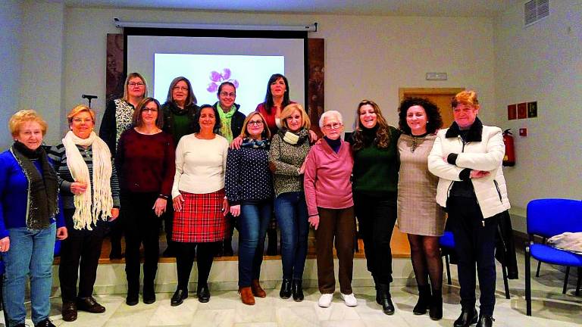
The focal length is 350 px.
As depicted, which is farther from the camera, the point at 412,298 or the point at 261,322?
the point at 412,298

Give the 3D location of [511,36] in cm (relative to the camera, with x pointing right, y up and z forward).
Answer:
(318, 183, 499)

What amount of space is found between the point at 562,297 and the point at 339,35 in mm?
4160

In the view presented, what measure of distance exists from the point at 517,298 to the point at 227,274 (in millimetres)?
2352

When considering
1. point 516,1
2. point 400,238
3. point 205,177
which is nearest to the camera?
point 205,177

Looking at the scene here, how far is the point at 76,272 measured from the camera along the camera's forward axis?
2365 millimetres

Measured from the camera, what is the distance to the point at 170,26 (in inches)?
195

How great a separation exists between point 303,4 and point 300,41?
50 cm

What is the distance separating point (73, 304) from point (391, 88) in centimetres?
474

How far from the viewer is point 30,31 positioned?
15.4 feet

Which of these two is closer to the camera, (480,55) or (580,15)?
(580,15)

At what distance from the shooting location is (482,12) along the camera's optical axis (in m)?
5.17

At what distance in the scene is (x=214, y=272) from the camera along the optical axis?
2.92m

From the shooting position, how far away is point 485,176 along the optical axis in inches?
80.9

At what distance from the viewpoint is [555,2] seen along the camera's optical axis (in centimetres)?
420

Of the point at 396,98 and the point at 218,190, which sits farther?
the point at 396,98

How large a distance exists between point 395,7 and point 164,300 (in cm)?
474

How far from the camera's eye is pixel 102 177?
2.38 meters

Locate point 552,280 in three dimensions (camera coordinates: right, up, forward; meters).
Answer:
(2.41, -1.08, 3.20)

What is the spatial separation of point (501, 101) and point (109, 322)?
5.66 m

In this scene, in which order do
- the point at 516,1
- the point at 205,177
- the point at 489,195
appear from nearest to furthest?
the point at 489,195
the point at 205,177
the point at 516,1

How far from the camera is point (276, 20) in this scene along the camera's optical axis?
16.9ft

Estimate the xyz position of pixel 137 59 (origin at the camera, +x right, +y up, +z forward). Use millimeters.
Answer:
(-2186, 1485, 4938)
